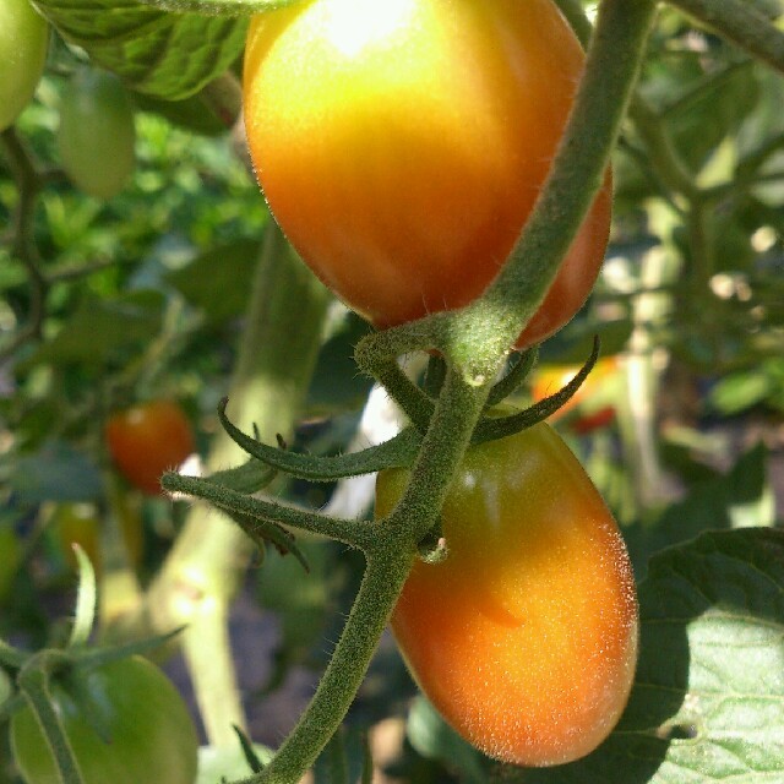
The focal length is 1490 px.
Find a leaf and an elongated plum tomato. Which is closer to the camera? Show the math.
Leaf: pixel (702, 670), depth ~ 22.1 cm
Elongated plum tomato: pixel (521, 604), depth ~ 19.2 cm
Compare the depths: 19.2 < 22.1
Closer: elongated plum tomato
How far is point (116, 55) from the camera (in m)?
0.217
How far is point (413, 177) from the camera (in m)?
0.177
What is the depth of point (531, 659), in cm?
19.3
